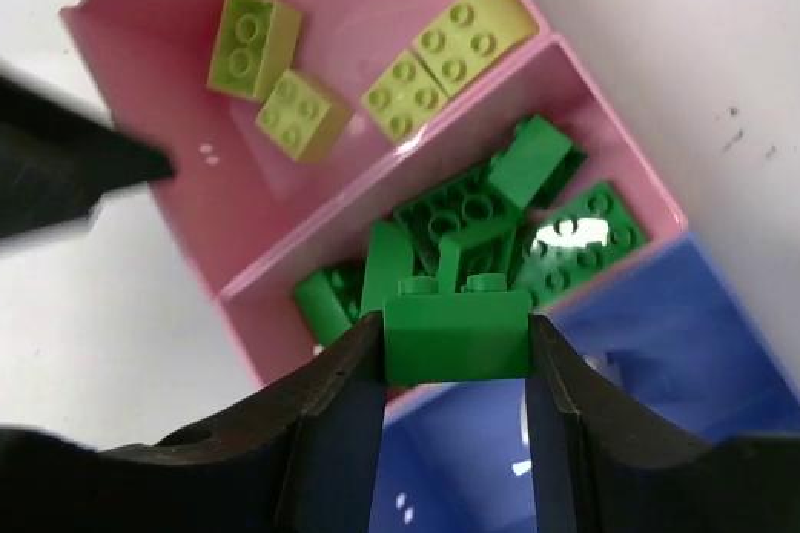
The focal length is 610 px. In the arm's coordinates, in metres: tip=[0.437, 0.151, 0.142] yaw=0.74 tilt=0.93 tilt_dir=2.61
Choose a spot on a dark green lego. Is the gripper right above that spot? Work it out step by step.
Dark green lego: at (464, 337)
Spot straight below the gripper: (456, 329)
Gap right in the picture ≈ 0.010 m
Gap up in the picture ≈ 0.000 m
Picture right, in the arm's axes = (cos(yaw), sin(yaw)) = (cos(0.74), sin(0.74)) = (0.738, 0.674)
Picture up, in the arm's axes = (-sin(yaw), cos(yaw)) = (-0.674, 0.738)
Move = gap right * picture right + gap up * picture up = 0.010 * (0.738, 0.674) + 0.000 * (-0.674, 0.738) = (0.007, 0.007) m
Target = tip + move = (0.437, 0.151) + (0.007, 0.007) = (0.444, 0.158) m
Length of the move = sqrt(0.007^2 + 0.007^2) = 0.010 m
Lined up (within 0.02 m)? 0.010 < 0.02, so yes
